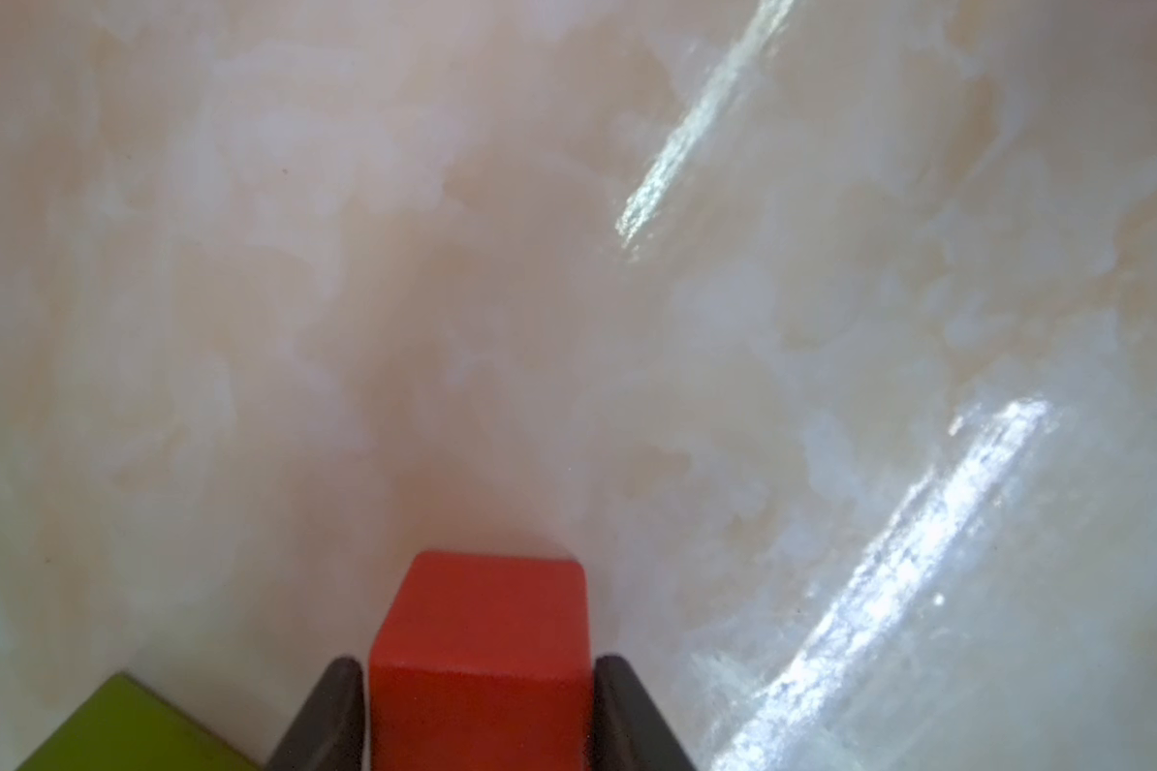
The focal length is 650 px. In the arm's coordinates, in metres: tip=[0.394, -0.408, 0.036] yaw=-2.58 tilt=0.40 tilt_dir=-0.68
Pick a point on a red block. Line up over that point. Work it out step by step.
Red block: at (482, 714)
Going straight down, the gripper lands at: (483, 686)
Error right in the picture: about 0.002 m
Error up in the picture: about 0.005 m (as if seen from straight overhead; perspective puts the point's pixel below the landing spot)
Picture right, in the arm's axes = (cos(yaw), sin(yaw)) = (cos(-2.58), sin(-2.58)) = (-0.846, -0.533)
Picture up, in the arm's axes = (-sin(yaw), cos(yaw)) = (0.533, -0.846)
Move = error right * picture right + error up * picture up = 0.002 * (-0.846, -0.533) + 0.005 * (0.533, -0.846) = (0.001, -0.005) m
Target = tip + move = (0.394, -0.408) + (0.001, -0.005) = (0.395, -0.413) m
Length of the move = sqrt(0.001^2 + (-0.005)^2) = 0.005 m
Lined up before moving (within 0.02 m)? 0.005 < 0.02, so yes
